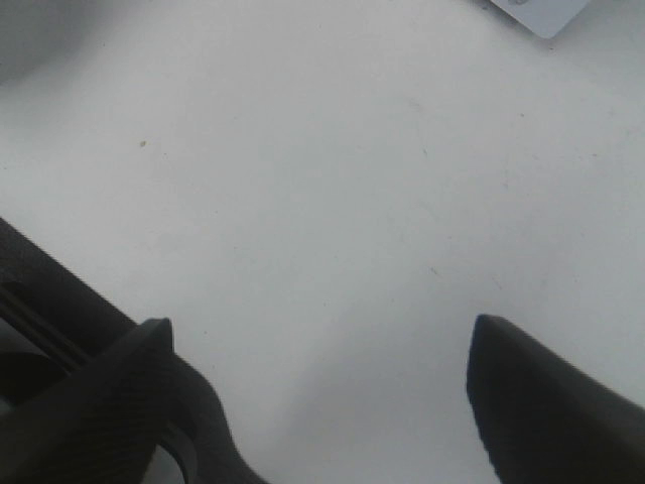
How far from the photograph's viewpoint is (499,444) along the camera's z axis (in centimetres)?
10.6

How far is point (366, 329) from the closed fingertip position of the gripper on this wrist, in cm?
20.3

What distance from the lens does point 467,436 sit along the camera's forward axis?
312mm

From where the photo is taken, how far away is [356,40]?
1.163 feet

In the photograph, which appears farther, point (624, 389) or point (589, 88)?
point (589, 88)

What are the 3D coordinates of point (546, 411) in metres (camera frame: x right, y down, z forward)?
(0.038, 0.032, 0.087)

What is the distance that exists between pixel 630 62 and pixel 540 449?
1.233ft

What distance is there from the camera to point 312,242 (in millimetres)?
325

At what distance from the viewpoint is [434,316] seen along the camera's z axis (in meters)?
0.324

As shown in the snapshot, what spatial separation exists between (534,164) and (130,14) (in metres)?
0.294

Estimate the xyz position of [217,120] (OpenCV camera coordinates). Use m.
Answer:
(-0.069, -0.067, 0.334)

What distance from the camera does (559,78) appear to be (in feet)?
1.197

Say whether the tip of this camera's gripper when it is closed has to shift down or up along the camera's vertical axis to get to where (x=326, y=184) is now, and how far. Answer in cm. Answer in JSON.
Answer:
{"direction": "up", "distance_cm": 5.7}

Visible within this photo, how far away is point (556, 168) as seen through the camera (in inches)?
13.84

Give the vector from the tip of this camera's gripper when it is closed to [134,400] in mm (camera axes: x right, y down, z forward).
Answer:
(-35, 2, -25)

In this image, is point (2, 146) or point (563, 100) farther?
point (563, 100)

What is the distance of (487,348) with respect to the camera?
110 millimetres

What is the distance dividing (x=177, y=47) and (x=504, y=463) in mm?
320

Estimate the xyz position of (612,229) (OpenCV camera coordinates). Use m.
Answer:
(0.198, 0.005, 0.348)

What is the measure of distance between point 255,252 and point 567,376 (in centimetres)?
24.6

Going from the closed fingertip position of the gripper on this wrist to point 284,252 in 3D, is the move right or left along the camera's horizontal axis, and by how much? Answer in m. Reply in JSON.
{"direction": "left", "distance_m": 0.024}

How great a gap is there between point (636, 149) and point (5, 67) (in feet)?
1.417

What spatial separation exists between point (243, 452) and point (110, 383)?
238mm

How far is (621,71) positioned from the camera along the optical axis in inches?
14.62
